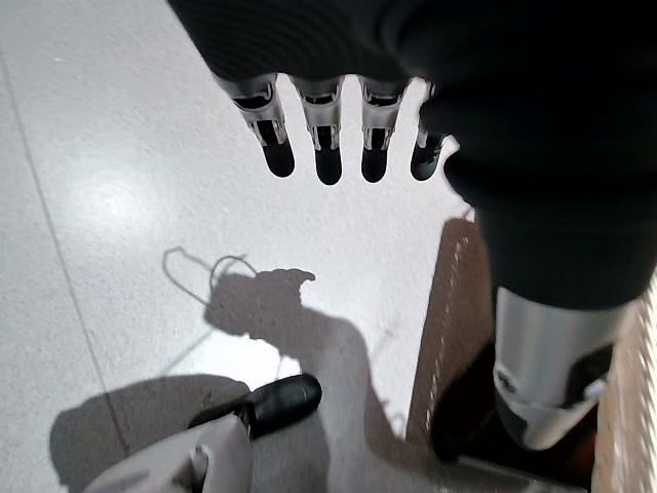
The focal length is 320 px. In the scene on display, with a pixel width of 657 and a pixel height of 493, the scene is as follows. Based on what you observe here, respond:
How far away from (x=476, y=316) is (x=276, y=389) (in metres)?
0.376

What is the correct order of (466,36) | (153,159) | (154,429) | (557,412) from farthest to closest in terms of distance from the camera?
(153,159), (154,429), (557,412), (466,36)

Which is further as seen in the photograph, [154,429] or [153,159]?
[153,159]

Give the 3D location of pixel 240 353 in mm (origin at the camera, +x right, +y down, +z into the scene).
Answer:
(-149, 138, 502)

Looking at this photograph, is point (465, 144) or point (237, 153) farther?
point (237, 153)

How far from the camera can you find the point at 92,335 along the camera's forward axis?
0.462 metres

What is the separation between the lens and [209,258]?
522 mm

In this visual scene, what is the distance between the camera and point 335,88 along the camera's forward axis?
0.141m

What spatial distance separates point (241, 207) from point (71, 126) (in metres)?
0.296

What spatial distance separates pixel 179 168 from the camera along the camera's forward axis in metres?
0.543

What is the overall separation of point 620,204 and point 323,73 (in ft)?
0.218

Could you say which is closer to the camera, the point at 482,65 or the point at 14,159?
the point at 482,65

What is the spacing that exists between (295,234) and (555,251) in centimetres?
51.3

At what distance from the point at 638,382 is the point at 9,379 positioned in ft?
2.215

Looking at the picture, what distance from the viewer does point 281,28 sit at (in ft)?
0.217

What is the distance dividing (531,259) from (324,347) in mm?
487

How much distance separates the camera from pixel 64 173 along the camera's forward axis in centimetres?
50.2

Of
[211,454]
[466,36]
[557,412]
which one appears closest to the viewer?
[466,36]

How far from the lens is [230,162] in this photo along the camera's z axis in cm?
56.4

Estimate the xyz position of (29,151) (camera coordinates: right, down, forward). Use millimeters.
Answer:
(-477, -177, 497)

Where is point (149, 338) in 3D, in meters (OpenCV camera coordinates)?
(-0.276, 0.108, 0.478)

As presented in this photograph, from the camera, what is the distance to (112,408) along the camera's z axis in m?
0.449

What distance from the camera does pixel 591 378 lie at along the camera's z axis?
8.2 cm
